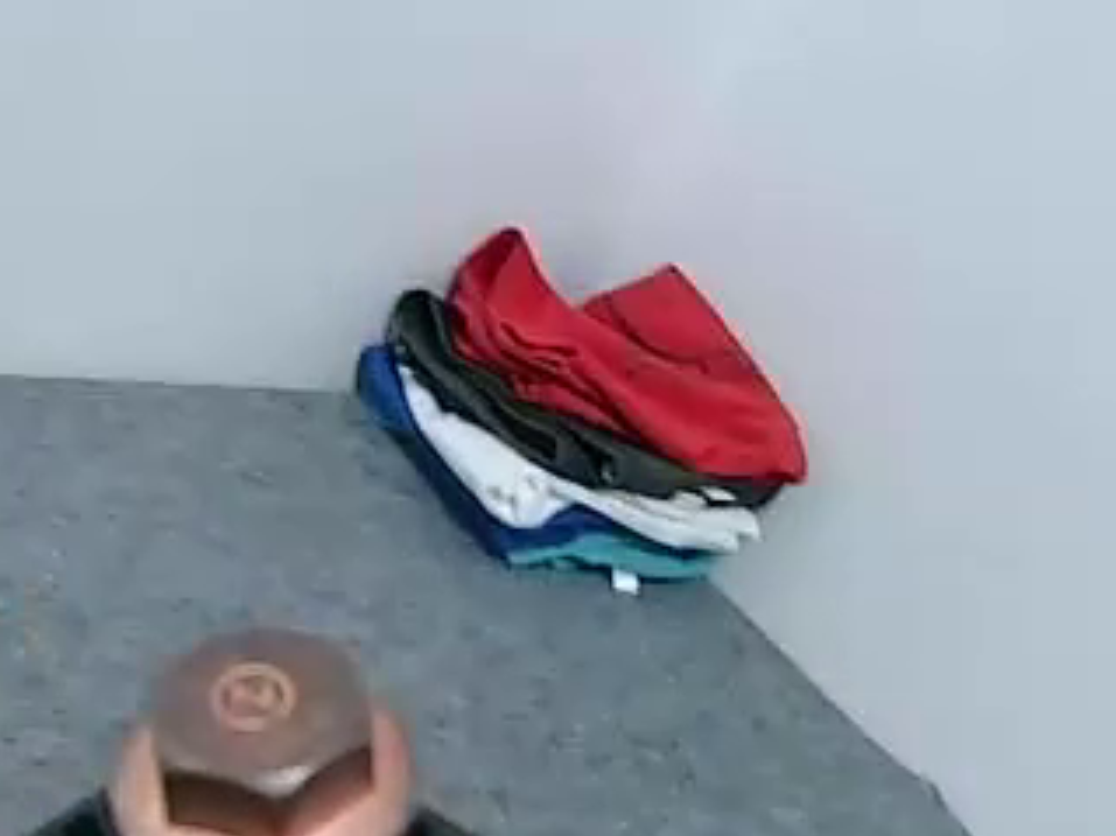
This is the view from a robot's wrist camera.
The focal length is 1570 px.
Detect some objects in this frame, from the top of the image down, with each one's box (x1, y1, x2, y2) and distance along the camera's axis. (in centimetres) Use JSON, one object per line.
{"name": "red folded cloth", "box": [448, 227, 808, 483], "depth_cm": 81.2}
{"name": "black folded cloth", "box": [385, 290, 780, 507], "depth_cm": 78.8}
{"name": "blue folded cloth", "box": [353, 346, 717, 581], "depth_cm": 75.0}
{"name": "white folded cloth", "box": [399, 364, 763, 553], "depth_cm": 72.3}

